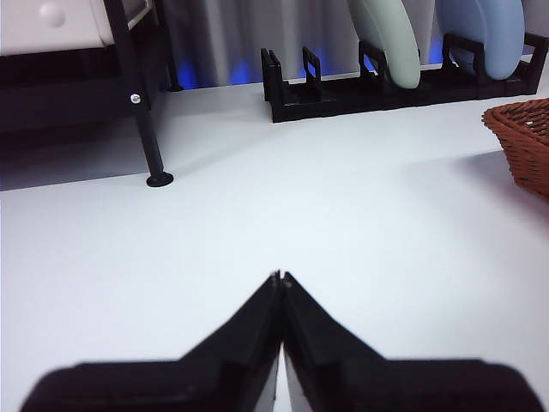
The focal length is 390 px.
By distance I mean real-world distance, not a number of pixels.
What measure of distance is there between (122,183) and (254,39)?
407 mm

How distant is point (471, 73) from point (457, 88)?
58 mm

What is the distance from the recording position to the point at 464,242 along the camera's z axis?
315 mm

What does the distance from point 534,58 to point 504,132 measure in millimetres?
322

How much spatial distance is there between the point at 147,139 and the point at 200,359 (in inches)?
13.60

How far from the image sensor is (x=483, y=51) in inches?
21.68

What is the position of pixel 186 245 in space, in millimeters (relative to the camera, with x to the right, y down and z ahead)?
(-81, 33, 333)

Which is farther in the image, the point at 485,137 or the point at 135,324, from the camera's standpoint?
the point at 485,137

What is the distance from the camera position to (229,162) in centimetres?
46.2

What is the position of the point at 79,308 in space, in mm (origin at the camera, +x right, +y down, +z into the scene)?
(-143, 73, 279)

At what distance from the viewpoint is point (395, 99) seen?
1.864ft

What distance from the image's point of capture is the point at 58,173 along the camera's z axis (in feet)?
1.506

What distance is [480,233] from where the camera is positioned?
0.324m

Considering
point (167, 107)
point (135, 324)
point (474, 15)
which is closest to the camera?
point (135, 324)

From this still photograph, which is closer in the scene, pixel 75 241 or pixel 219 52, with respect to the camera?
pixel 75 241

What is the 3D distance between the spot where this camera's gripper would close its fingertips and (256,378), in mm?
51

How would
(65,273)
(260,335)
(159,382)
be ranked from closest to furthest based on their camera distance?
(159,382), (260,335), (65,273)

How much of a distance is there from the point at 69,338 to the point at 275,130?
361 mm

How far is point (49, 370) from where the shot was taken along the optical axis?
0.237 meters

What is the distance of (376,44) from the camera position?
21.52 inches

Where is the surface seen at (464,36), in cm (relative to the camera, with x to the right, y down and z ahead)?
(27.7, -25.7, 59.1)

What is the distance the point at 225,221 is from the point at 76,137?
32.1 centimetres

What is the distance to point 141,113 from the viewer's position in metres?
0.369

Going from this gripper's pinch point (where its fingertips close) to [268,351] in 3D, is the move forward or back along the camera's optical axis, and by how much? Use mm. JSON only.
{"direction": "back", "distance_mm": 35}

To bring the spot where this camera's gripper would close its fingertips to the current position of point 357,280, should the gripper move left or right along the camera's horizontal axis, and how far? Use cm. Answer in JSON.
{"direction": "right", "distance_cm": 5.6}

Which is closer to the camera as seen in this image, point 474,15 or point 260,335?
point 260,335

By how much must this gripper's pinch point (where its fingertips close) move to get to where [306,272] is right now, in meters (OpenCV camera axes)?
(0.020, 0.023, 0.163)
